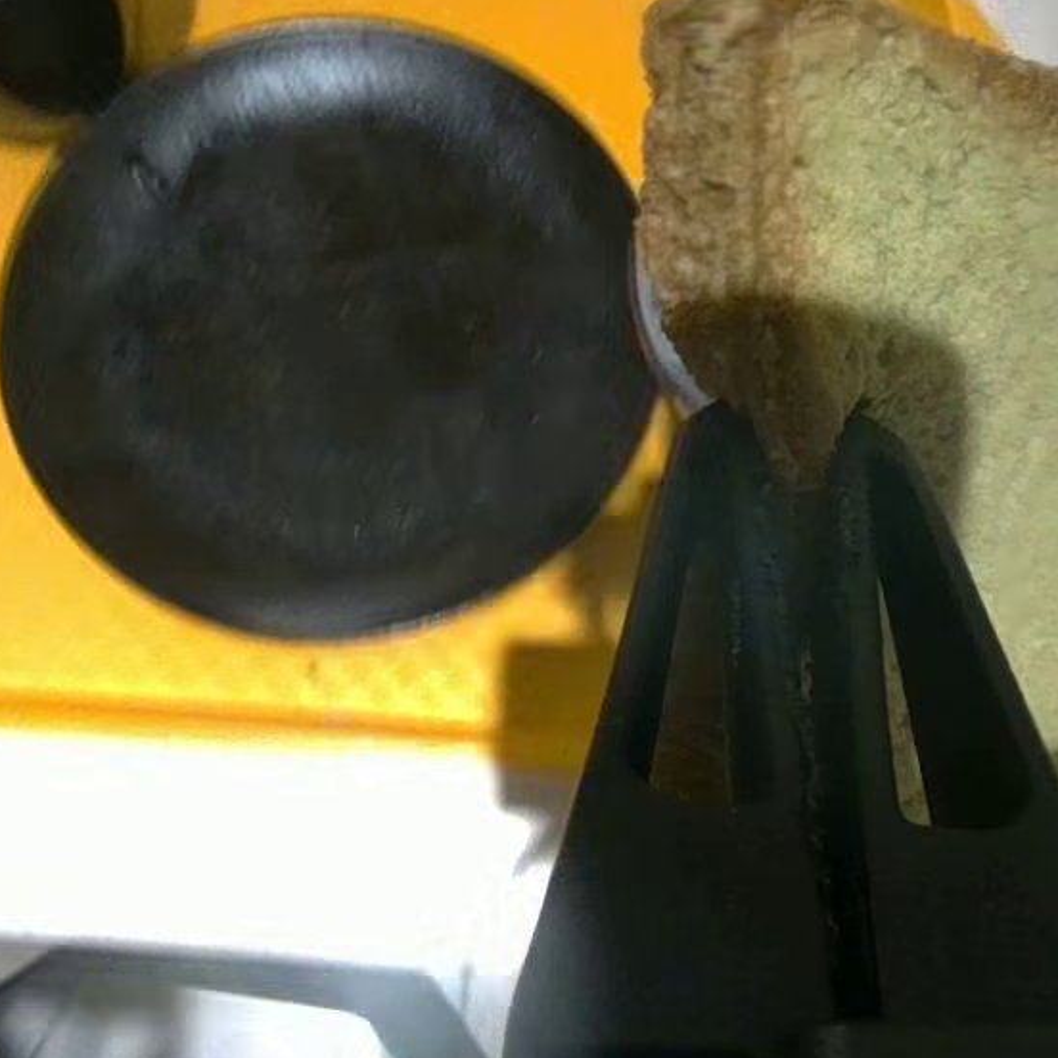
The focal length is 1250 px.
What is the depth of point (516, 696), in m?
0.38
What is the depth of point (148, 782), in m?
0.36
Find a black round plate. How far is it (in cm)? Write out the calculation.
Location: (324, 378)
Opposite edges: (289, 26), (351, 635)
Size in the image = √((351 − 289)² + (635 − 26)²) = 612 px
Physical size ≈ 19.2 cm
Depth = focal length × physical size ÷ size in the image = 1250 × 19.2 ÷ 612 = 39.2 cm
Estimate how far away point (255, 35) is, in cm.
38.7
